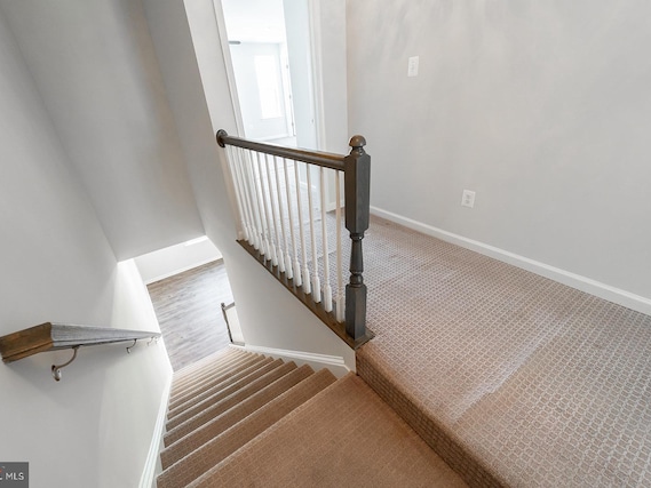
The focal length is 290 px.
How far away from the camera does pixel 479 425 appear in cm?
103

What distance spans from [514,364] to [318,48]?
2357 mm

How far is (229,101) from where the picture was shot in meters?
1.93

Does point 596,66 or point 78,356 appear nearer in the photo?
point 78,356

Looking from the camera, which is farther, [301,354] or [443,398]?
[301,354]

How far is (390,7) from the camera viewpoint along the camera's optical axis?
6.48ft

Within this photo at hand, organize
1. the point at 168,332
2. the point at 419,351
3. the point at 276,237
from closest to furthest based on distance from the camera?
1. the point at 419,351
2. the point at 276,237
3. the point at 168,332

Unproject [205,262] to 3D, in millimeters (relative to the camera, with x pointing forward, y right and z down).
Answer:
(6283, -2644, 400)

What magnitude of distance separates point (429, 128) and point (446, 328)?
1.36m

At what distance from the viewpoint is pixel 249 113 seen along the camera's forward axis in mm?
7155

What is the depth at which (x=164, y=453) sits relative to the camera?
5.21 ft

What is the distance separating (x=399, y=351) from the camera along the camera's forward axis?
1.32m

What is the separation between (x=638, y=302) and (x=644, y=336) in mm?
212

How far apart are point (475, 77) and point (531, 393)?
1.66 metres

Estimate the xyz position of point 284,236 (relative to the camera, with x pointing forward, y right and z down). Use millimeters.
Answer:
(1655, -240, -46)

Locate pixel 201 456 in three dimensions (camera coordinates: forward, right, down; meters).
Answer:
(1.29, -0.56, 0.95)

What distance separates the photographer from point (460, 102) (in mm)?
1838

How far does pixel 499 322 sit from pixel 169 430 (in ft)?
6.87

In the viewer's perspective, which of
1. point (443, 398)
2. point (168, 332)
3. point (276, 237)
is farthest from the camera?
point (168, 332)

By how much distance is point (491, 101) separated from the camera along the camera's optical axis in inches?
67.5

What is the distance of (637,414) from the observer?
3.46 feet

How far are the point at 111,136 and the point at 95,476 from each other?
2.31 metres

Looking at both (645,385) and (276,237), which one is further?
(276,237)
